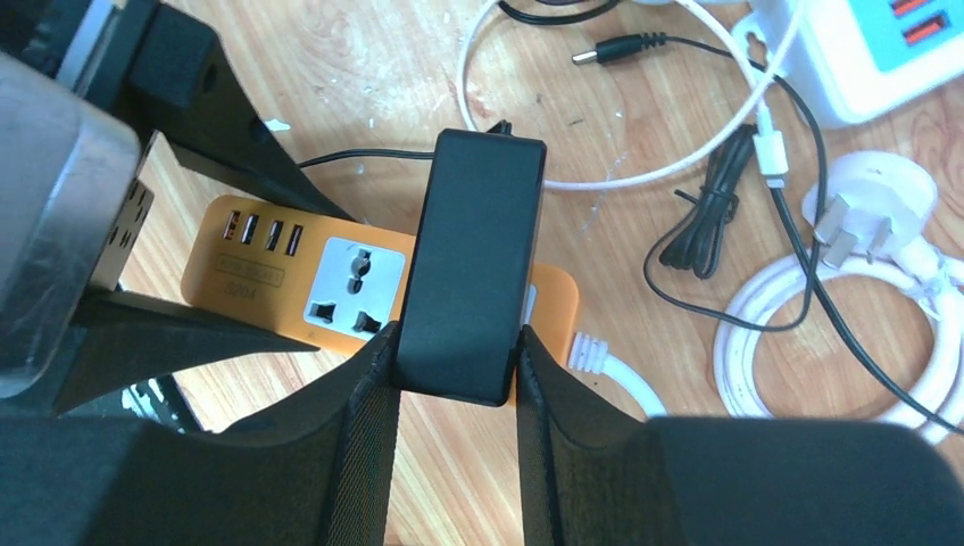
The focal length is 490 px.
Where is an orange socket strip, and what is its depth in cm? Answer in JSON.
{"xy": [249, 281], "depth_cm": 18.9}
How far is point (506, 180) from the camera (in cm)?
12.7
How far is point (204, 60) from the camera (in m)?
0.113
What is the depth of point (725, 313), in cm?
20.8
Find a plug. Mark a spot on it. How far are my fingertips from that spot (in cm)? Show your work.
Where the fingertips would meet: pixel (457, 334), depth ≈ 14.9 cm
Plug: pixel (881, 188), depth ≈ 16.4 cm
Forward = object depth - fingertip depth = 16.4 - 14.9 = 1.5 cm
Right of the fingertips ≈ 14.3 cm
Down from the fingertips ≈ -4.7 cm
Straight-line distance = √(forward² + right² + down²) = √(1.5² + 14.3² + (-4.7)²) = 15.1 cm
